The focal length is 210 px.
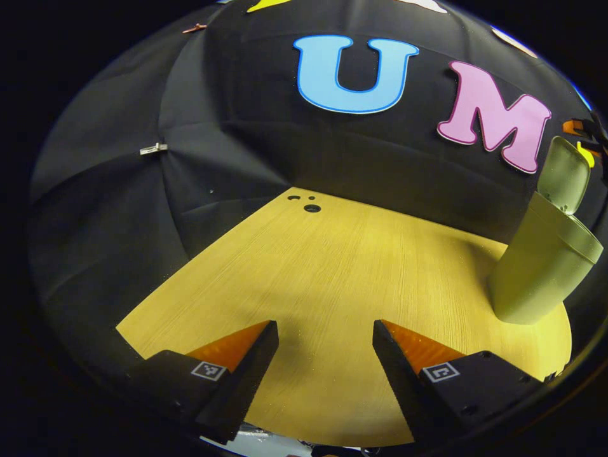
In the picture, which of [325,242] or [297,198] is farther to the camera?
[297,198]

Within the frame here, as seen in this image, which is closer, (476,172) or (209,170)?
(476,172)

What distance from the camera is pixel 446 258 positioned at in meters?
0.451

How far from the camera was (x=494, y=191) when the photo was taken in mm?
404

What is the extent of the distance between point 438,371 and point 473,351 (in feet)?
1.069

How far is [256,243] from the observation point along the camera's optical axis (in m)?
0.466

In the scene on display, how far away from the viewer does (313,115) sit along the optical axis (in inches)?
19.92

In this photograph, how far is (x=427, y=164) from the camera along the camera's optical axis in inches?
18.63

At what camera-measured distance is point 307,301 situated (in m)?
0.328

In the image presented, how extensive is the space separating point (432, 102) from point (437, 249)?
47.0cm

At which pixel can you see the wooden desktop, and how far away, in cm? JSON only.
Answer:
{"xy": [328, 273], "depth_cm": 39.5}

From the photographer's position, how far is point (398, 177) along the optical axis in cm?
54.2

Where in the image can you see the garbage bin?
(541, 270)

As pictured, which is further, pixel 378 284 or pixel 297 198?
pixel 297 198

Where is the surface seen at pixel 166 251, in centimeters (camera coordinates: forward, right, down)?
(63.9, -52.2, 9.0)

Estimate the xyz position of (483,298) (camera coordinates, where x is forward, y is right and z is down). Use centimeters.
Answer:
(30.9, 41.5, 18.5)

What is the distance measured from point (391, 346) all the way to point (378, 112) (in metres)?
0.569

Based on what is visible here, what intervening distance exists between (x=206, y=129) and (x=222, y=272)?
0.557 metres

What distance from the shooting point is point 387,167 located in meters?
0.536
